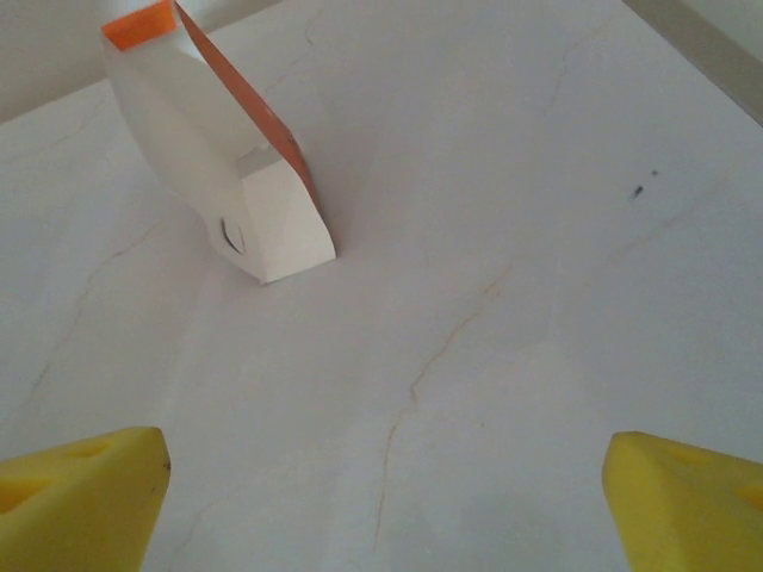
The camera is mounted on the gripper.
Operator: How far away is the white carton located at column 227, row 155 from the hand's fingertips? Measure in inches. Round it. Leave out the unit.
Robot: 13
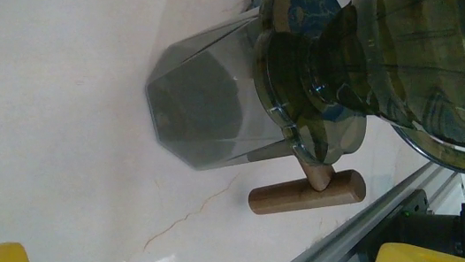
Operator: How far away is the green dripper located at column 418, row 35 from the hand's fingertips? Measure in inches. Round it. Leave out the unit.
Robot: 4
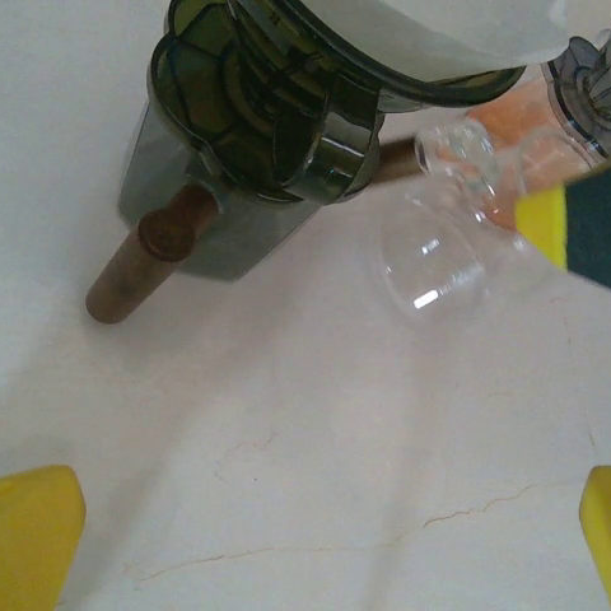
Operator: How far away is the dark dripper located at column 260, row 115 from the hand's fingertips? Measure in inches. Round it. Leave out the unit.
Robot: 5
